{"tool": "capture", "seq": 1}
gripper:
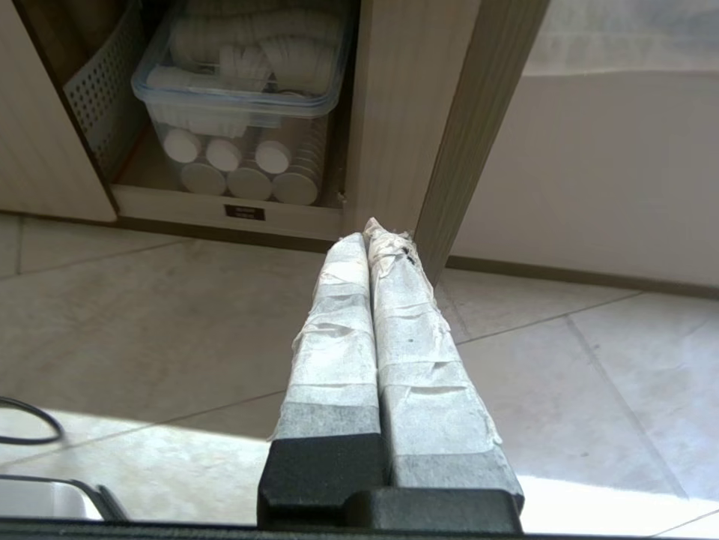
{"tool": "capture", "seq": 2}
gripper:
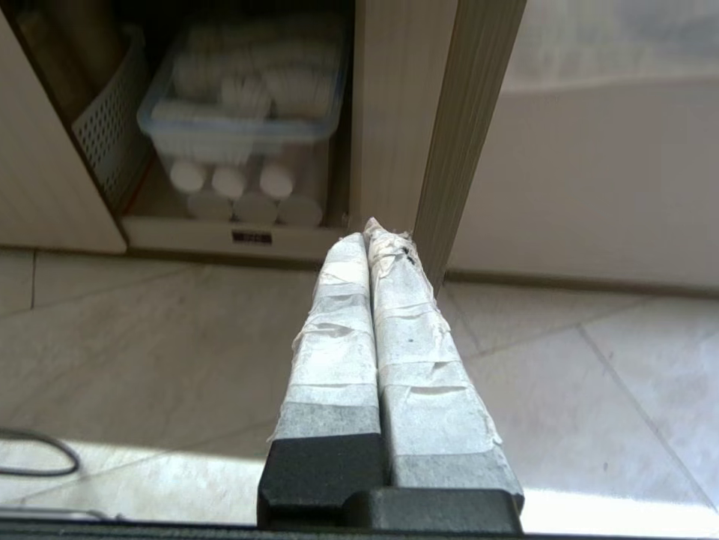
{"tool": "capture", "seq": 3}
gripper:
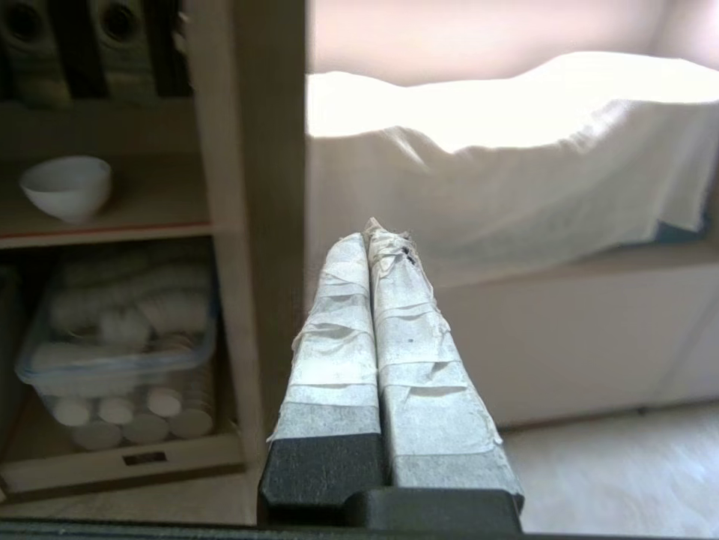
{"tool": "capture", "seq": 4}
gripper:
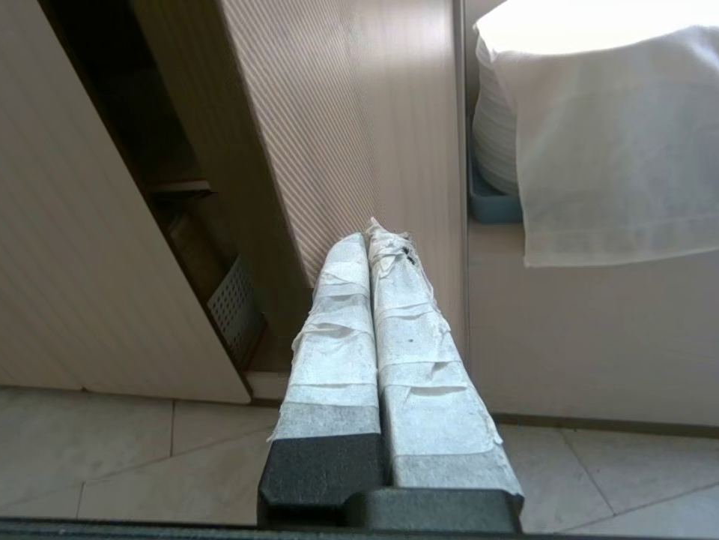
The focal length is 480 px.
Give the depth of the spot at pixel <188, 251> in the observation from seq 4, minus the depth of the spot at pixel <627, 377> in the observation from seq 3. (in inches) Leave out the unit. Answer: -6.3
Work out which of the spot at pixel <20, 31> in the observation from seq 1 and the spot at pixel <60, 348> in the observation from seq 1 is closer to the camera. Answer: spot at pixel <20, 31> in the observation from seq 1
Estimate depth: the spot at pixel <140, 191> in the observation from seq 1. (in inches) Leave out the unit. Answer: 31.9
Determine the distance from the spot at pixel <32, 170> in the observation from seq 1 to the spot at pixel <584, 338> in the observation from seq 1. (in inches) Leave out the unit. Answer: 38.5
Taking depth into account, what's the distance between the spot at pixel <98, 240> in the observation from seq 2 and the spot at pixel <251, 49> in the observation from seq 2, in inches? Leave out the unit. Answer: 17.3
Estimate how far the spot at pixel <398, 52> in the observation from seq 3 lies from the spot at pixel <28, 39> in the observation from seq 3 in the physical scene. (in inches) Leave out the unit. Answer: 24.9
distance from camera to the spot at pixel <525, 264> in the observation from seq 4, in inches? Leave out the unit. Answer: 24.7
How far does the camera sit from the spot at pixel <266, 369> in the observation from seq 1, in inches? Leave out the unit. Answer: 30.1
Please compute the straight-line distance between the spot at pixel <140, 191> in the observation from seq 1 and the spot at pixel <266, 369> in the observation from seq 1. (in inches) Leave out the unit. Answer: 15.0
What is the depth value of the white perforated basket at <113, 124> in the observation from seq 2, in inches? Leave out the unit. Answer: 32.2
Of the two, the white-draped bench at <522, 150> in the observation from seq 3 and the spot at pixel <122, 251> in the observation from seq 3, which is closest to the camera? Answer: white-draped bench at <522, 150> in the observation from seq 3
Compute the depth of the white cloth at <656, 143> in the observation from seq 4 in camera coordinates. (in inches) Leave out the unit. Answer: 21.8
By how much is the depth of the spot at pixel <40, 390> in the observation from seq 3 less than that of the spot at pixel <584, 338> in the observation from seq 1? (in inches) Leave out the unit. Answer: 5.2
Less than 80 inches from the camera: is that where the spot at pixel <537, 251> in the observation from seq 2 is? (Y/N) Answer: Y
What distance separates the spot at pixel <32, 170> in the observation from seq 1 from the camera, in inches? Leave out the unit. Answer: 29.5
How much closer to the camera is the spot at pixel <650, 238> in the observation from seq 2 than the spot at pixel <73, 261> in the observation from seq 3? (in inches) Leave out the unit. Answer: 5.1
